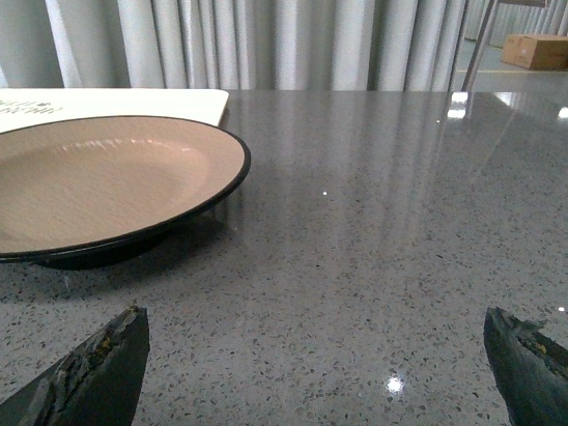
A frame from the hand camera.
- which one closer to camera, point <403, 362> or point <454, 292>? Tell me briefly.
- The nearer one is point <403, 362>.
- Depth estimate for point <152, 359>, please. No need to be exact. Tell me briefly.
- It's 19 centimeters away.
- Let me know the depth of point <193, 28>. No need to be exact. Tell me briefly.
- Looks like 64 centimeters.
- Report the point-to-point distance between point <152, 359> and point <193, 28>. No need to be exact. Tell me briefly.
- 58 centimeters
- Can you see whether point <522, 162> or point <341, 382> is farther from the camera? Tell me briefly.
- Point <522, 162> is farther.
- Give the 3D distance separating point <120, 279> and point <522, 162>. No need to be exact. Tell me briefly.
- Somewhere around 40 centimeters.
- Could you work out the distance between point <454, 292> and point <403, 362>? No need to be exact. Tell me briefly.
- Roughly 7 centimeters in a straight line.
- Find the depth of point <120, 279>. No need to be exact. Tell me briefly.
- I'd estimate 24 centimeters.
